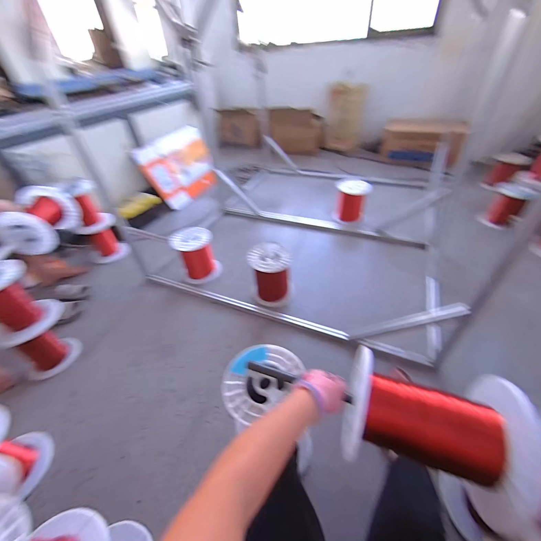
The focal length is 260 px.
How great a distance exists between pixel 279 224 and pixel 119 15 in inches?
69.45

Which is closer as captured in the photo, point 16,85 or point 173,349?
point 173,349

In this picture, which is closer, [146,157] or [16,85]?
[16,85]

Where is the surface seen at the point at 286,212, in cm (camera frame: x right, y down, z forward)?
(13.2, -48.9, 217.4)

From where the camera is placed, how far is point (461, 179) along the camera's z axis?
137.7 cm

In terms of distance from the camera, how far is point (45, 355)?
40.72 inches

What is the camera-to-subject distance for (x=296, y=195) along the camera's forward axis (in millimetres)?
2149

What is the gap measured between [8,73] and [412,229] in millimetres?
2313

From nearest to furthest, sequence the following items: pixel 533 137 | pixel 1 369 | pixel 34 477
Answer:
1. pixel 34 477
2. pixel 1 369
3. pixel 533 137

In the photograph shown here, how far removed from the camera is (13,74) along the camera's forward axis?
132.0cm

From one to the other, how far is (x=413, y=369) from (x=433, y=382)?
0.075m

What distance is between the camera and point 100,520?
553 mm

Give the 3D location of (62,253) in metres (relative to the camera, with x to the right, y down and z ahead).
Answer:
(-1.292, -0.104, 1.601)

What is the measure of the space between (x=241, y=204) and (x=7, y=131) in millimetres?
1268

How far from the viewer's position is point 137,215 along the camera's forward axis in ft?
5.699

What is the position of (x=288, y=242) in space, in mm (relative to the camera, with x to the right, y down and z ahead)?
(130, -195, 1816)

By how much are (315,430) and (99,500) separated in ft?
2.162

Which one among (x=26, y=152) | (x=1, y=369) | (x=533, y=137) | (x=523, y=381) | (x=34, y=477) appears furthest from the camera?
(x=533, y=137)

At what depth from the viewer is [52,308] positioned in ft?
3.238

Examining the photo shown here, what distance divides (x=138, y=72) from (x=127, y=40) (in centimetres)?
23.5

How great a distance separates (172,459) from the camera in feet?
2.684

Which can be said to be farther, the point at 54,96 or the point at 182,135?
the point at 182,135

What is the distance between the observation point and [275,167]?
91.75 inches
